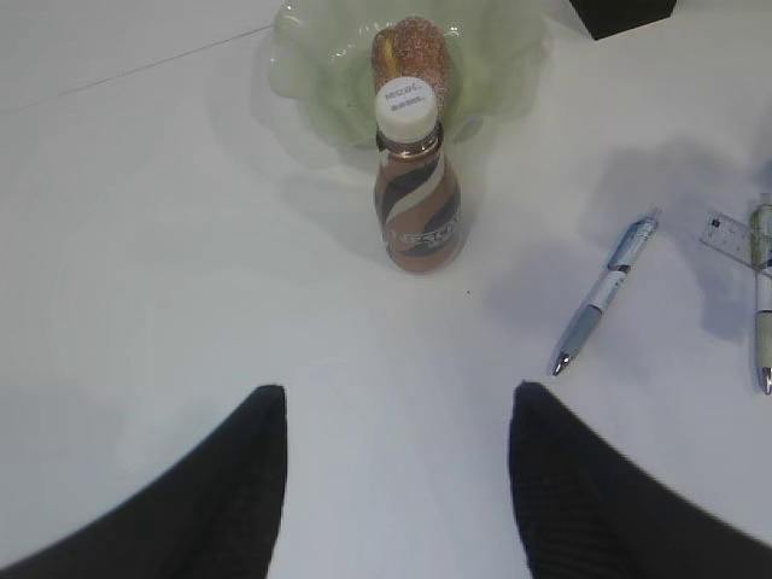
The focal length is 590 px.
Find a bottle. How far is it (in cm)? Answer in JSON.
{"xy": [416, 183], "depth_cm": 34.2}
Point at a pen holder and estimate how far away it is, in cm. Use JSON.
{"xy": [612, 21], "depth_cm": 49.8}
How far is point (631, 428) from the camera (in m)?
0.38
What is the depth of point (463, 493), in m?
0.37
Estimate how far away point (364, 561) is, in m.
0.36
